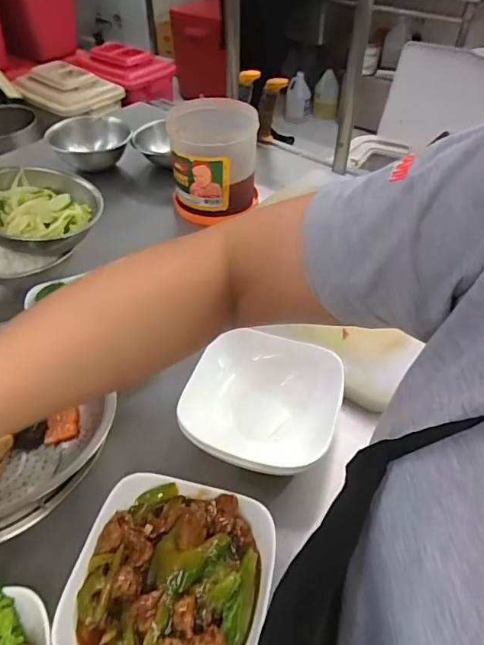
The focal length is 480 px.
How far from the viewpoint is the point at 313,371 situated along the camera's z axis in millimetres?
481

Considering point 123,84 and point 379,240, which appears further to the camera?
point 123,84

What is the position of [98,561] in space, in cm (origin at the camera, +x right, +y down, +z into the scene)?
(-11.4, 19.0, 38.6)

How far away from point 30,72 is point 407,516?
2.145 meters

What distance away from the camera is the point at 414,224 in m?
0.221

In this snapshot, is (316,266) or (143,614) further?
(143,614)

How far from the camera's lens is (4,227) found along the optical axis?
0.576 m

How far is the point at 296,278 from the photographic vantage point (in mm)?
292

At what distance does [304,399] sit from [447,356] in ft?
0.864

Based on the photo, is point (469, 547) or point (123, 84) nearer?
point (469, 547)

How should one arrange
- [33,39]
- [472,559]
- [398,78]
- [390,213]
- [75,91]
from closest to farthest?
[472,559] < [390,213] < [398,78] < [75,91] < [33,39]

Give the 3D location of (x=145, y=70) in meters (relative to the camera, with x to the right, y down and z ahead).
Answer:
(-0.414, -1.082, 2.009)

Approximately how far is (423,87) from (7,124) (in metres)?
1.383

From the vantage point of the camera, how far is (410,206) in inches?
8.78

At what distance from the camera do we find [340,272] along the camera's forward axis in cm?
24.4

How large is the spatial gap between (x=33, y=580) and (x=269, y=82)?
85.3cm

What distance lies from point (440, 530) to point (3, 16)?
8.197 feet

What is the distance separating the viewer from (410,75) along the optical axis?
1.061 m

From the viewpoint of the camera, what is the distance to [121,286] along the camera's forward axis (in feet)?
0.848

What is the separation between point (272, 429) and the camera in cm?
46.9

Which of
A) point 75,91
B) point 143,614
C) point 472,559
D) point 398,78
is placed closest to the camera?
point 472,559

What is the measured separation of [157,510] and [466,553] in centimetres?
29.5

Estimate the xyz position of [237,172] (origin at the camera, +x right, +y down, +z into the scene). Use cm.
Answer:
(-0.6, -22.5, 70.9)
